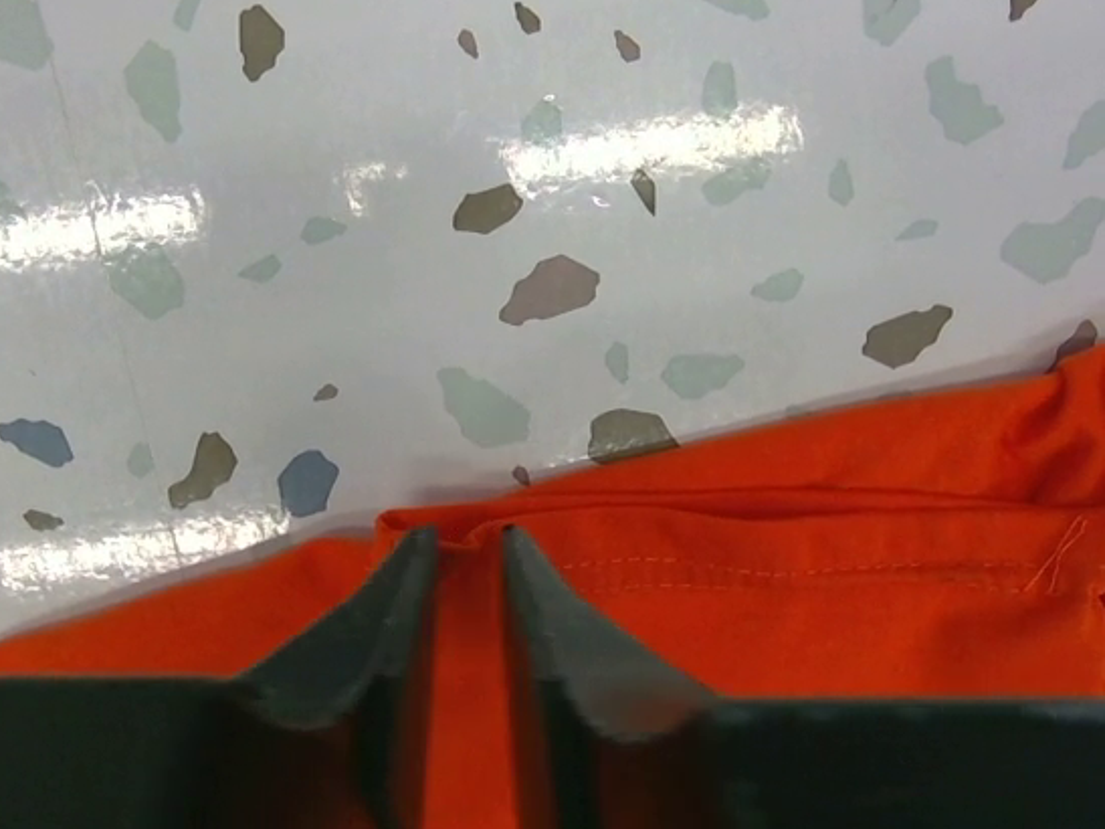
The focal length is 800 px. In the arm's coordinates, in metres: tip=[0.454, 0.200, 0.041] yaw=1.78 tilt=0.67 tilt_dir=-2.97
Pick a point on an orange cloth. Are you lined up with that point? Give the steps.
Orange cloth: at (899, 546)
Spot straight below the gripper: (465, 519)
Offset right in the image ≈ 0.094 m
Offset up in the image ≈ -0.006 m
Image right, in the arm's axes = (cos(yaw), sin(yaw)) = (cos(1.78), sin(1.78)) = (-0.208, 0.978)
Image up, in the arm's axes = (-sin(yaw), cos(yaw)) = (-0.978, -0.208)
Move = offset right × image right + offset up × image up = 0.094 × (-0.208, 0.978) + (-0.006) × (-0.978, -0.208) = (-0.014, 0.093) m
Goal = tip + move = (0.454, 0.200) + (-0.014, 0.093) = (0.440, 0.293) m
Distance to move = √((-0.014)² + 0.093²) = 0.094 m
Lined up (within 0.02 m)? 0.094 ≥ 0.02, so no
